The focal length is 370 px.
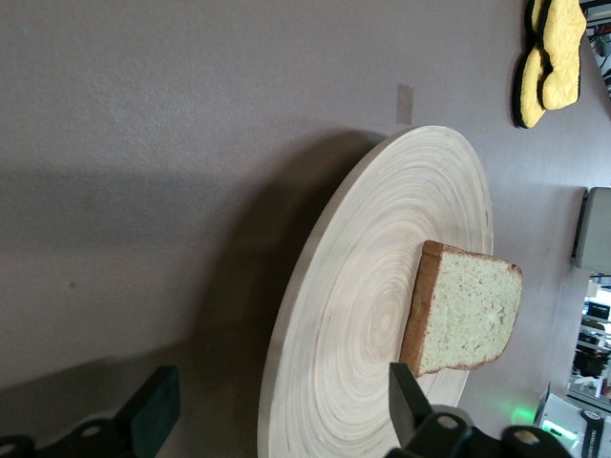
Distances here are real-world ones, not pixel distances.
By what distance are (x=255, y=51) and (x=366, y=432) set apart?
11.10 inches

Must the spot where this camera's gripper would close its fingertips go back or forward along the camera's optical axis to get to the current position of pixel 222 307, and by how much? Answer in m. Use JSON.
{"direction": "forward", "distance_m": 0.026}

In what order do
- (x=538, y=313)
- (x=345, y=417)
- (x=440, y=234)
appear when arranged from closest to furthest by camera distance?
(x=345, y=417)
(x=440, y=234)
(x=538, y=313)

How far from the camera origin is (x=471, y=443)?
9.9 centimetres

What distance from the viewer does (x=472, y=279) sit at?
13.15 inches

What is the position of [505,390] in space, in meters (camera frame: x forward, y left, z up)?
(0.716, -0.385, -0.308)

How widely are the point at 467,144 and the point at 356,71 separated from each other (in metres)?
0.117

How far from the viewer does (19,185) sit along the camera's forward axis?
121 millimetres

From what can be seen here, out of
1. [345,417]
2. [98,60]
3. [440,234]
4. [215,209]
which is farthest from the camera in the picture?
[440,234]

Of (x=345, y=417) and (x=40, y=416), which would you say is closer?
(x=40, y=416)

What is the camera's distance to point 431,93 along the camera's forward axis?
316mm

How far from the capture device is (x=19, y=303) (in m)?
0.126

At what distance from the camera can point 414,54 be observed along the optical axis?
287 mm

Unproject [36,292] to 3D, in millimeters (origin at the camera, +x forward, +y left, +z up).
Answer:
(129, 96, -21)

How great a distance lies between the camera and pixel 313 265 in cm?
17.8

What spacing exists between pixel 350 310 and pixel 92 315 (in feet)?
0.519

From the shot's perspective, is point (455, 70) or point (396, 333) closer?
point (396, 333)

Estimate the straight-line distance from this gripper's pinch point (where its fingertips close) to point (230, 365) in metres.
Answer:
0.049

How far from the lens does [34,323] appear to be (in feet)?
0.428

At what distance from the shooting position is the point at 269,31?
0.603 ft

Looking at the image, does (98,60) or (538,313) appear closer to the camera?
(98,60)

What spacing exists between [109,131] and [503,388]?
0.790 metres

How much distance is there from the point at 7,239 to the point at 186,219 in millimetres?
65

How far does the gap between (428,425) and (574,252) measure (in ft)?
4.053

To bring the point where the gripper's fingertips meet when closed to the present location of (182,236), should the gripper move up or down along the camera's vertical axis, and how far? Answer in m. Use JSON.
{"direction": "up", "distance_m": 0.061}

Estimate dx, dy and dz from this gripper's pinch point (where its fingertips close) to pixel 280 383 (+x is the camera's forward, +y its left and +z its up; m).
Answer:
(0.011, 0.003, -0.009)

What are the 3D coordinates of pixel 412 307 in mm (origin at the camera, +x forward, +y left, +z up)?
(319, -90, -64)
